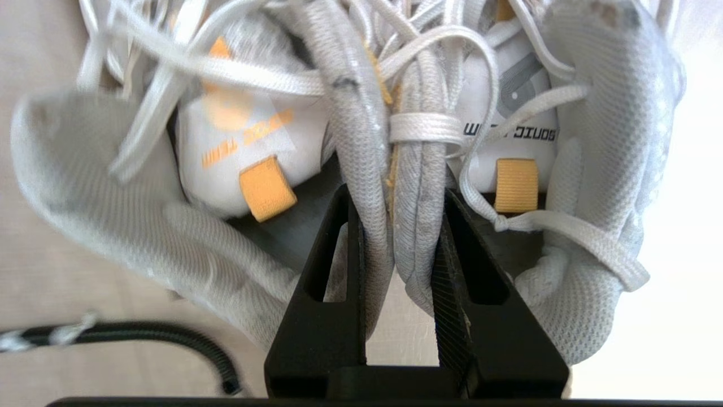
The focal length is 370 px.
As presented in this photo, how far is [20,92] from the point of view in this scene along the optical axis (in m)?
0.304

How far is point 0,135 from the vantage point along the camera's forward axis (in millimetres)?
315
